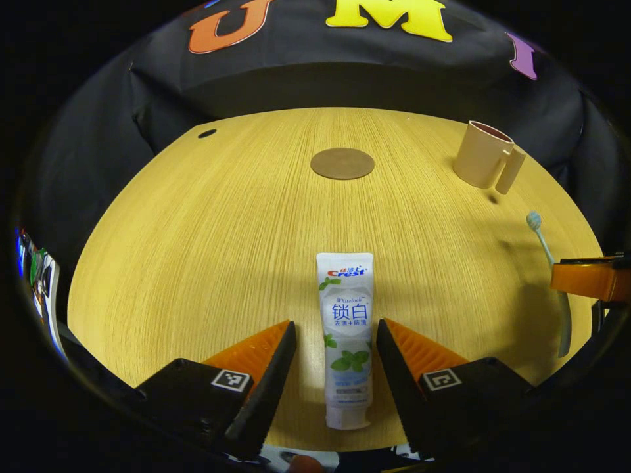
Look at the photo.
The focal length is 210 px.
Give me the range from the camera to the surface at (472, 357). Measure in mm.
It's about 108 millimeters away.
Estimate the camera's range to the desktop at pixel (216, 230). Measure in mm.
Somewhere near 215 millimeters.
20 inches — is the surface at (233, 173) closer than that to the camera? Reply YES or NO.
YES
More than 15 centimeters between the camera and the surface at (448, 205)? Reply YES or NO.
YES
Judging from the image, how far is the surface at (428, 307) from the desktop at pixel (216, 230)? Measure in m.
Best guess: 0.225 meters.
